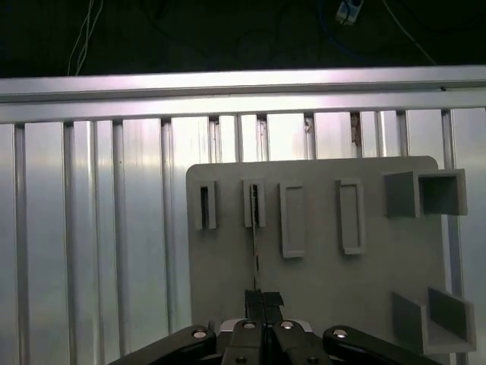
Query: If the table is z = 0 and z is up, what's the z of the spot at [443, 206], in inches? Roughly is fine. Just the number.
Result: 1
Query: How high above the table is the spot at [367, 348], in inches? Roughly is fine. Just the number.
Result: 6
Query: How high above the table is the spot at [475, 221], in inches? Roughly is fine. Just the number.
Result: 0
